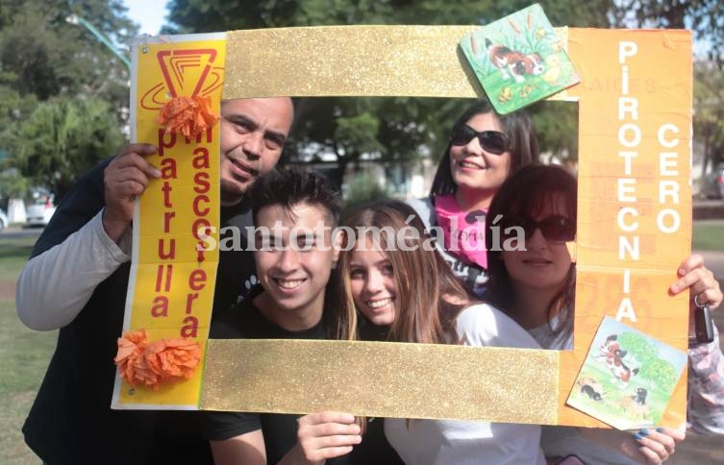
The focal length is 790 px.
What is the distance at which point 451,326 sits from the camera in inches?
83.1

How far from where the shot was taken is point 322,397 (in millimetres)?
1899

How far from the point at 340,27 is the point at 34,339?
689 centimetres

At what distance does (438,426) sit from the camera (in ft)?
6.59

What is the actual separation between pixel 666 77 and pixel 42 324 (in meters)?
1.71

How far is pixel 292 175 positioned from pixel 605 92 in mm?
875

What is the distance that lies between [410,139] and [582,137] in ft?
43.1

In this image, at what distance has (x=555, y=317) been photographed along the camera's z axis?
2199mm

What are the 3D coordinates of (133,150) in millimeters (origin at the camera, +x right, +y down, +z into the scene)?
(-580, -208, 1997)

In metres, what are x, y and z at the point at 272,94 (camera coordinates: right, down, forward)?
(-0.22, -0.34, 1.94)

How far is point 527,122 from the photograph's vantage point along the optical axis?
124 inches

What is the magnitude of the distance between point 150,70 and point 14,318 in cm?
797

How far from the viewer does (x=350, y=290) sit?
2.18 meters

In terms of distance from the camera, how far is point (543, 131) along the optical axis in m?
10.2

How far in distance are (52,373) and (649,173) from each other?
5.65 feet

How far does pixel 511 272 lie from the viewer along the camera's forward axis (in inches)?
90.6

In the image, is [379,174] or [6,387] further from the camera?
[379,174]

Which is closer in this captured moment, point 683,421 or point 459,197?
point 683,421

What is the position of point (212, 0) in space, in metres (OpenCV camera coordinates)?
(-1.78, -2.77, 9.39)

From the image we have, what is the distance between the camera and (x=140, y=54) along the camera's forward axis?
6.64 ft

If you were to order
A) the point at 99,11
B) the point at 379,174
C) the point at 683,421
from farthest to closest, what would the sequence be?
the point at 99,11 > the point at 379,174 > the point at 683,421

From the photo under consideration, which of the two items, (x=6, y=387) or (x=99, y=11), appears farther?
(x=99, y=11)

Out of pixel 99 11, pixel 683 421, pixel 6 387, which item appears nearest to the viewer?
pixel 683 421
